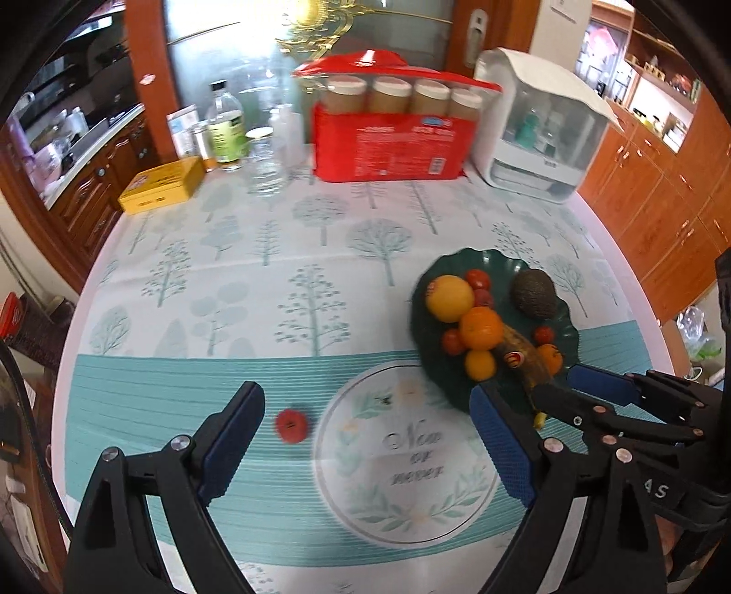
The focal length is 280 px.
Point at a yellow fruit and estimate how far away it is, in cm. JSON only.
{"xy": [449, 297], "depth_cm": 29.5}
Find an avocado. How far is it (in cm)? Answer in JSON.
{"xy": [535, 293], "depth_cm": 30.3}
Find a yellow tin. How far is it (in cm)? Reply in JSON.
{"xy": [162, 185], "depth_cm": 39.6}
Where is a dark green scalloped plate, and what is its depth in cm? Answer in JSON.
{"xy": [562, 329], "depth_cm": 31.4}
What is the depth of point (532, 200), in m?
0.501
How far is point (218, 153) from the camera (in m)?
0.453
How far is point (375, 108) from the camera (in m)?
0.344
